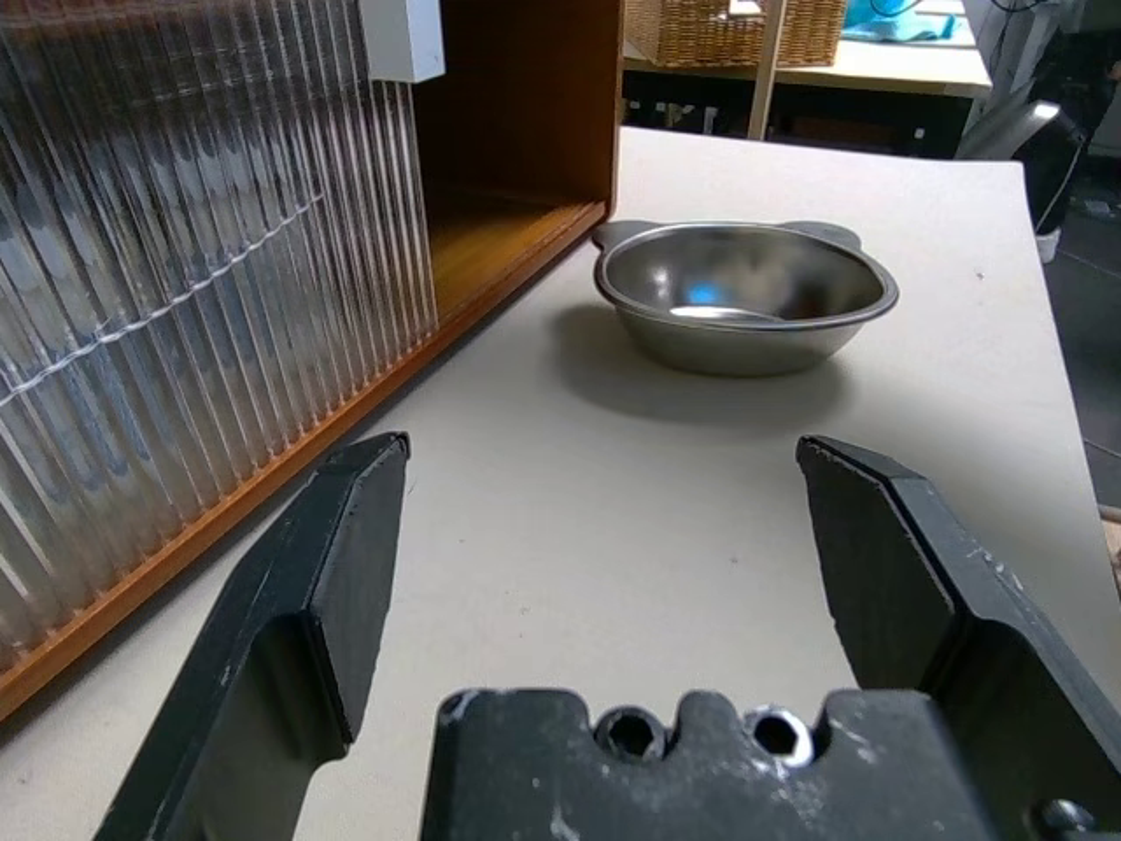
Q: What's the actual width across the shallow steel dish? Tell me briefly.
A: The shallow steel dish: about 135 millimeters.
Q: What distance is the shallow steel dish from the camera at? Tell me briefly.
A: About 384 millimeters from the camera.
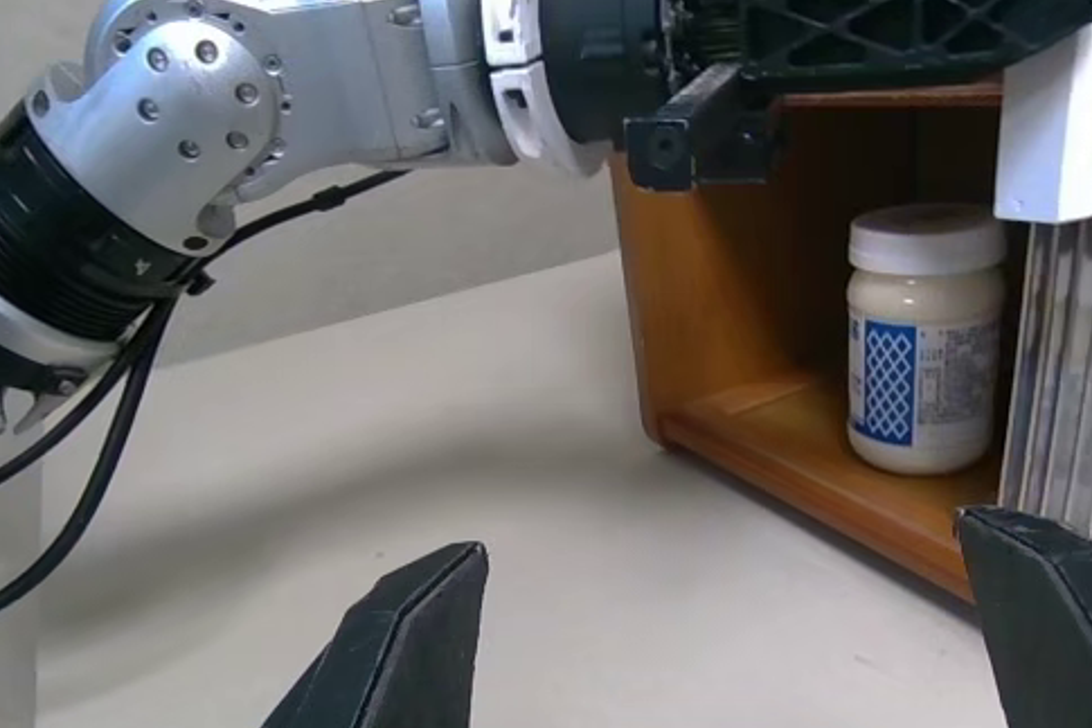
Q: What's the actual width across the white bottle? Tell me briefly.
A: The white bottle: about 48 millimeters.
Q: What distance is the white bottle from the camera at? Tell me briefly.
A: About 284 millimeters from the camera.
